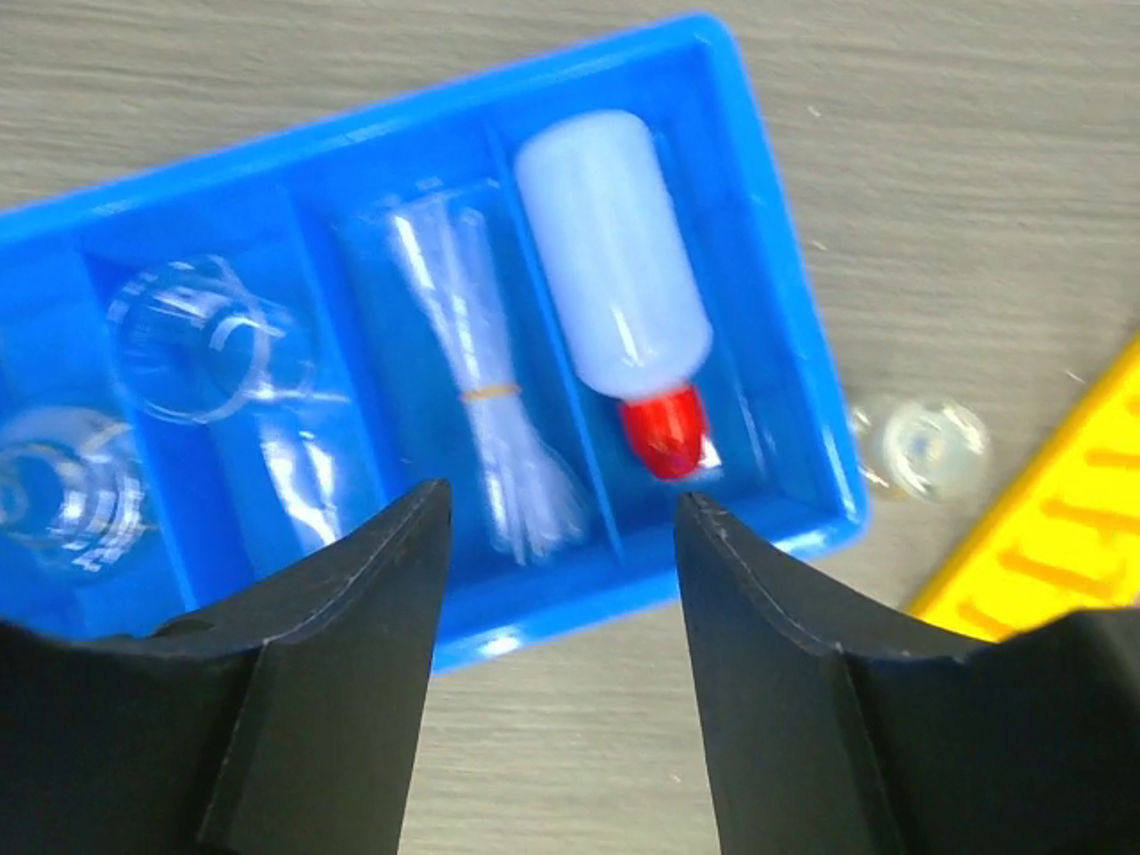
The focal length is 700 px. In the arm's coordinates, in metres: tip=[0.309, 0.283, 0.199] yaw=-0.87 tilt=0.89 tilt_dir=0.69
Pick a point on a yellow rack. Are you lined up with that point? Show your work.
Yellow rack: at (1055, 551)
Going straight down, the gripper lands at: (561, 475)
Offset right in the image ≈ 0.234 m
Offset up in the image ≈ -0.037 m
Image right, in the arm's axes = (cos(yaw), sin(yaw)) = (cos(-0.87), sin(-0.87)) = (0.645, -0.764)
Image up, in the arm's axes = (-sin(yaw), cos(yaw)) = (0.764, 0.645)
Move = offset right * image right + offset up * image up = 0.234 * (0.645, -0.764) + (-0.037) * (0.764, 0.645) = (0.123, -0.203) m
Goal = tip + move = (0.309, 0.283) + (0.123, -0.203) = (0.432, 0.080) m
Distance to move = sqrt(0.123^2 + (-0.203)^2) = 0.237 m
Lined up (within 0.02 m)? 0.237 >= 0.02, so no
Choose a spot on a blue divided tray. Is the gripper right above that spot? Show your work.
Blue divided tray: at (282, 205)
Going straight down, the gripper lands at: (561, 475)
Offset right in the image ≈ -0.110 m
Offset up in the image ≈ 0.107 m
Image right, in the arm's axes = (cos(yaw), sin(yaw)) = (cos(-0.87), sin(-0.87)) = (0.645, -0.764)
Image up, in the arm's axes = (-sin(yaw), cos(yaw)) = (0.764, 0.645)
Move = offset right * image right + offset up * image up = -0.110 * (0.645, -0.764) + 0.107 * (0.764, 0.645) = (0.011, 0.153) m
Goal = tip + move = (0.309, 0.283) + (0.011, 0.153) = (0.320, 0.436) m
Distance to move = sqrt(0.011^2 + 0.153^2) = 0.153 m
Lined up (within 0.02 m)? 0.153 >= 0.02, so no
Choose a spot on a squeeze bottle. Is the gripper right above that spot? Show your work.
Squeeze bottle: at (592, 186)
Going straight down, the gripper lands at: (561, 475)
Offset right in the image ≈ 0.012 m
Offset up in the image ≈ 0.115 m
Image right, in the arm's axes = (cos(yaw), sin(yaw)) = (cos(-0.87), sin(-0.87)) = (0.645, -0.764)
Image up, in the arm's axes = (-sin(yaw), cos(yaw)) = (0.764, 0.645)
Move = offset right * image right + offset up * image up = 0.012 * (0.645, -0.764) + 0.115 * (0.764, 0.645) = (0.096, 0.065) m
Goal = tip + move = (0.309, 0.283) + (0.096, 0.065) = (0.405, 0.348) m
Distance to move = sqrt(0.096^2 + 0.065^2) = 0.116 m
Lined up (within 0.02 m)? 0.116 >= 0.02, so no
